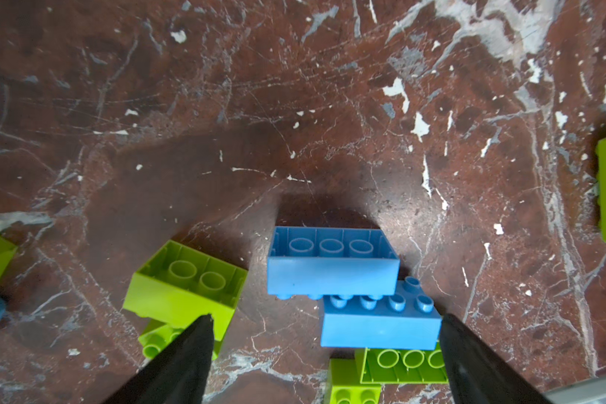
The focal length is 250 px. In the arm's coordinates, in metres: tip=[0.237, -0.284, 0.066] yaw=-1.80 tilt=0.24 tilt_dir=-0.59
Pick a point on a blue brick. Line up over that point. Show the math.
Blue brick: at (320, 260)
Spot straight below the gripper: (318, 283)
Error right in the picture ≈ 0.001 m
Error up in the picture ≈ 0.012 m
Picture right, in the arm's axes = (cos(yaw), sin(yaw)) = (cos(-1.80), sin(-1.80)) = (-0.227, -0.974)
Picture up, in the arm's axes = (-sin(yaw), cos(yaw)) = (0.974, -0.227)
Move = error right · picture right + error up · picture up = 0.001 · (-0.227, -0.974) + 0.012 · (0.974, -0.227) = (0.011, -0.004) m
Target = tip + move = (0.237, -0.284) + (0.011, -0.004) = (0.248, -0.288) m
Length of the move = √(0.011² + (-0.004)²) = 0.012 m
Lined up to begin with (within 0.02 m)? 0.012 < 0.02, so yes
